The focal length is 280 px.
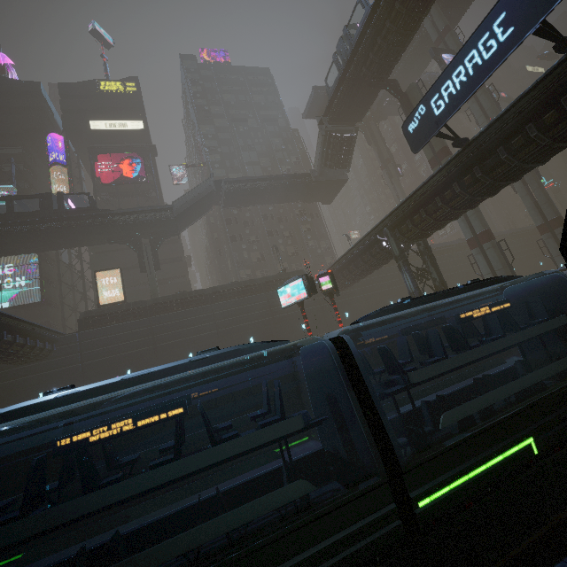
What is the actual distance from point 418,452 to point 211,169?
47.4 metres

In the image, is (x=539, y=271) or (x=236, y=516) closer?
(x=236, y=516)

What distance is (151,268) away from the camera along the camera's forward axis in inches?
1261

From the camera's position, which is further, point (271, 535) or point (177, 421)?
point (177, 421)

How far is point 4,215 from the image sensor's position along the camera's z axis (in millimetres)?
27719

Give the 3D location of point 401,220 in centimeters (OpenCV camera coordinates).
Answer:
(842, -451, 2017)

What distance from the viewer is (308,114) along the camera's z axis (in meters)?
47.3

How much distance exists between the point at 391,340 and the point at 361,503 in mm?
10488

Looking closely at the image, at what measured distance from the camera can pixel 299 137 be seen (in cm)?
5569

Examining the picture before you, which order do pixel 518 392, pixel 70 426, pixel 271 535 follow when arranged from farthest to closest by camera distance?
pixel 70 426, pixel 518 392, pixel 271 535

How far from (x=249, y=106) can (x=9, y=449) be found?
5938 cm

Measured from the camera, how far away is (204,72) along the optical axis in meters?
54.7

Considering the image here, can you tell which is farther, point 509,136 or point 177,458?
point 509,136

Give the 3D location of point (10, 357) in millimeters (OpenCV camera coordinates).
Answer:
(-19688, 5329, 20422)

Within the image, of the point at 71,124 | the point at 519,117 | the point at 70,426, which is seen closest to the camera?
the point at 70,426

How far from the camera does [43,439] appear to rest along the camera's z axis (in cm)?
2272

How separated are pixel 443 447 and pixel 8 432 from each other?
13.4 meters

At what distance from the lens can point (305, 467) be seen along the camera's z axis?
7156 millimetres

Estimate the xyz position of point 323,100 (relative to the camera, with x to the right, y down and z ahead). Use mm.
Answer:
(6456, -29301, 45406)

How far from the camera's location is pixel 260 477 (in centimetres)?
684

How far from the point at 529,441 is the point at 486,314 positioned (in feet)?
9.28

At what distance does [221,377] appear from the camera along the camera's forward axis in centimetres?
2761

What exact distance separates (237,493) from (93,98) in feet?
201
